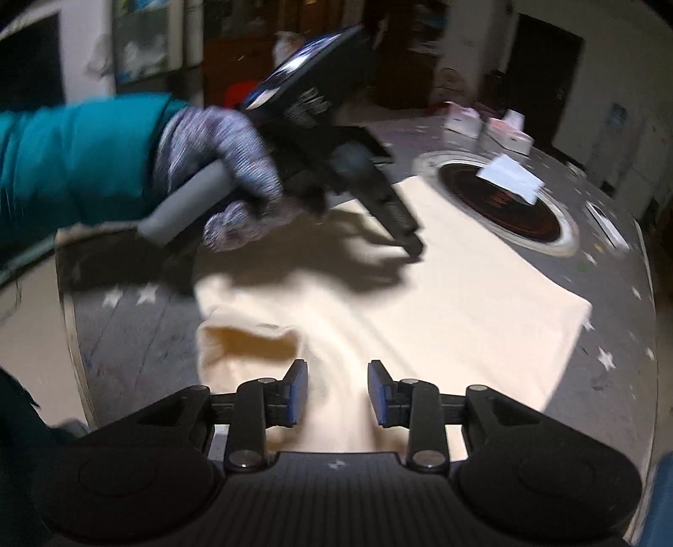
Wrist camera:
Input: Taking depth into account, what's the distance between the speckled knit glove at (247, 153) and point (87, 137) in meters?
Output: The distance is about 0.117 m.
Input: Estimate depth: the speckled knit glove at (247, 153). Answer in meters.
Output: Approximately 0.162 m.
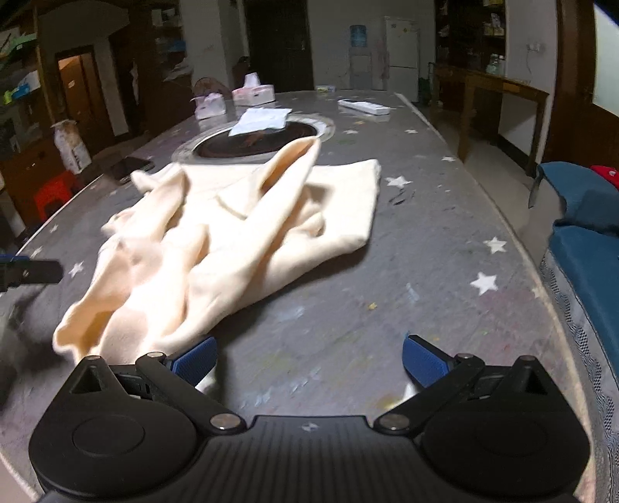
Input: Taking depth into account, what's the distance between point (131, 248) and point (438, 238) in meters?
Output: The distance is about 0.237 m.
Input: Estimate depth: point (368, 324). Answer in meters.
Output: Approximately 0.170 m.
